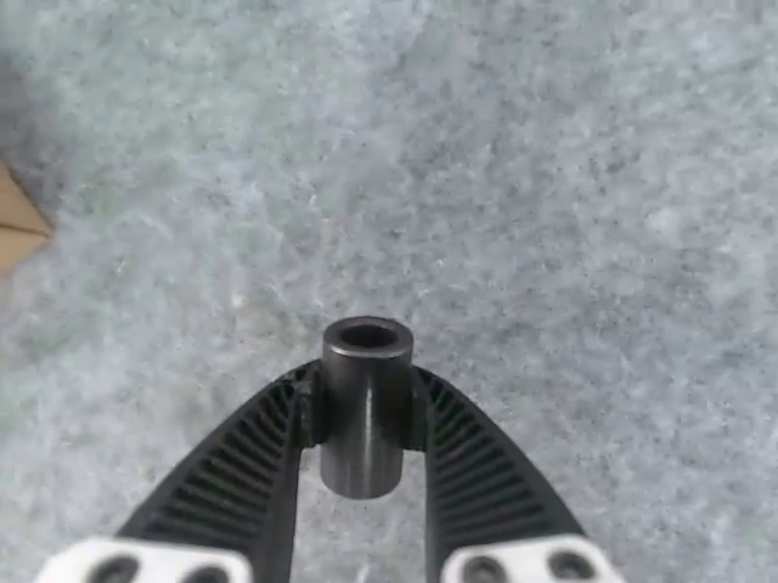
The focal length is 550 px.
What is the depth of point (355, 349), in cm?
11.5
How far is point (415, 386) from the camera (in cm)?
12.2
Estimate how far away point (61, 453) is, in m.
0.17
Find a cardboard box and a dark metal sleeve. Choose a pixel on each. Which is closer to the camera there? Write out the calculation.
Cardboard box: at (26, 231), depth ~ 15.9 cm
Dark metal sleeve: at (366, 355), depth ~ 11.3 cm
Comparison: 11.3 < 15.9
Answer: dark metal sleeve
